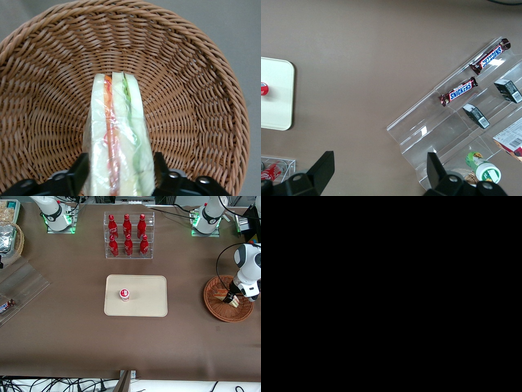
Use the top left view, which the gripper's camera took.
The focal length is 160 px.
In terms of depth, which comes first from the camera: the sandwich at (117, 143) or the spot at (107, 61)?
sandwich at (117, 143)
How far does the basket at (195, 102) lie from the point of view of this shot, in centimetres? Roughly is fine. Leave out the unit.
21
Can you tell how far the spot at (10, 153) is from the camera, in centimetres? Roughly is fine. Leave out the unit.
18
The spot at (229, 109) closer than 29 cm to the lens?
yep
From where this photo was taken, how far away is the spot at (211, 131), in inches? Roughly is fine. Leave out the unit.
8
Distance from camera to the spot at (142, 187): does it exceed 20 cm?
nope
